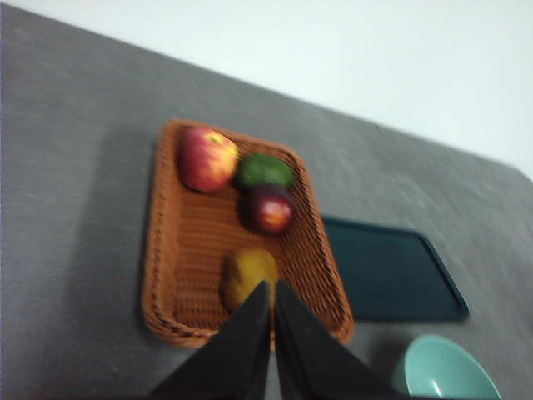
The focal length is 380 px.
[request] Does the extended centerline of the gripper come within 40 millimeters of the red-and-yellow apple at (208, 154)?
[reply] no
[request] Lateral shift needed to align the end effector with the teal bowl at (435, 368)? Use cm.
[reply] right 18.0 centimeters
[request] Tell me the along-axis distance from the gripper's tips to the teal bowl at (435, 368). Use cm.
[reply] 22.5 centimeters
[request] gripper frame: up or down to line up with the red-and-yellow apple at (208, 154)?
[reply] down
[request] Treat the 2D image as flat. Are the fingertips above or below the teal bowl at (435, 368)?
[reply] above
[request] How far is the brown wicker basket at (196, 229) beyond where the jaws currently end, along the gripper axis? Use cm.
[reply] 28.4 centimeters
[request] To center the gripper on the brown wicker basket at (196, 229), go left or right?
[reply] left
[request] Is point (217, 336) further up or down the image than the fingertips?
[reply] down
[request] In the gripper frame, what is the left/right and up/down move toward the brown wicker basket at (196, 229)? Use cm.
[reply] left 8.7 centimeters and down 11.0 centimeters
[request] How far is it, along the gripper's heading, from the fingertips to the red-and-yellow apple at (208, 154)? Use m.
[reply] 0.315 meters
